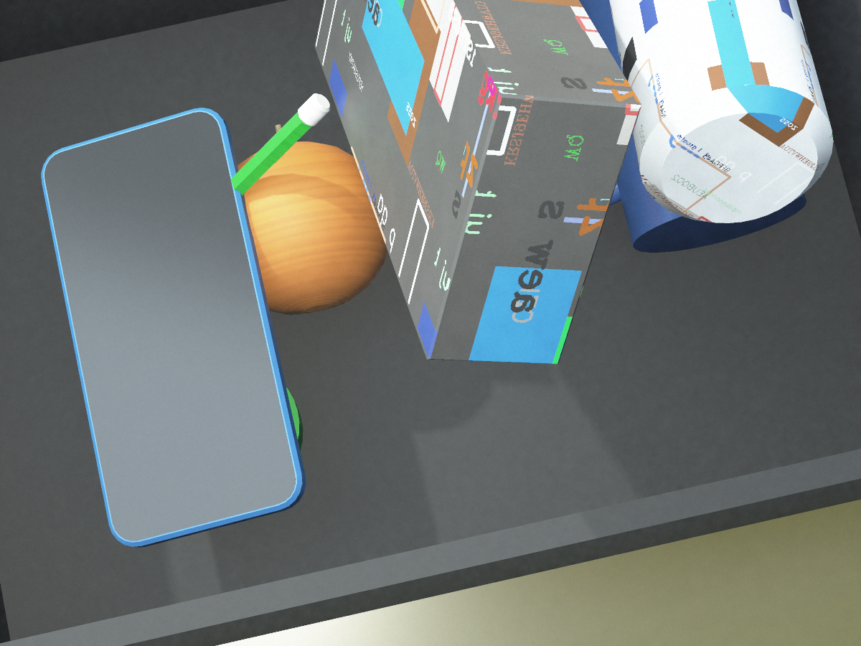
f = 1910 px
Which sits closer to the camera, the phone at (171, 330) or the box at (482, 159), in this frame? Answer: box
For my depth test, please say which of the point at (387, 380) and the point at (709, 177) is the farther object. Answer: point at (387, 380)
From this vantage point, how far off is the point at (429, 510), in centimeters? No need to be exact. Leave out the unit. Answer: 74
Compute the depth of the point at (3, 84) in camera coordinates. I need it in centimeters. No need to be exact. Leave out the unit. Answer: 78
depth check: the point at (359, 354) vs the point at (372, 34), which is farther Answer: point at (359, 354)
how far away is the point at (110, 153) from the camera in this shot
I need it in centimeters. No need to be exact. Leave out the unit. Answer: 71
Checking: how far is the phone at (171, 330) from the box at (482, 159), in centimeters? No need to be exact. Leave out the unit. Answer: 21
